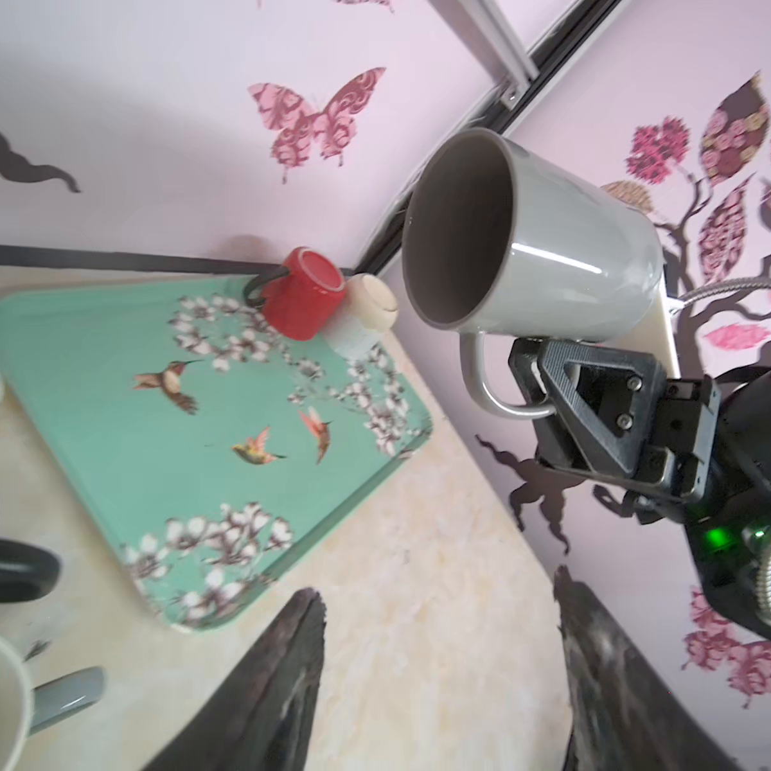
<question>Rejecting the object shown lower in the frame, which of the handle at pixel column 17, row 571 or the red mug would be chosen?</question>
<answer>the red mug</answer>
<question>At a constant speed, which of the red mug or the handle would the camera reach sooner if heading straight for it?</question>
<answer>the handle</answer>
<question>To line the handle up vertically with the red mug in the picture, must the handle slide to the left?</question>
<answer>no</answer>
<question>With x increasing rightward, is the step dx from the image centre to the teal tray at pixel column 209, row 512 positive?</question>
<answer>no</answer>
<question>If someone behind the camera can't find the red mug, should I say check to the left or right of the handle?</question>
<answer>right</answer>
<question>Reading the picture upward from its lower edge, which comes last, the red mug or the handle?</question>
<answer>the red mug</answer>
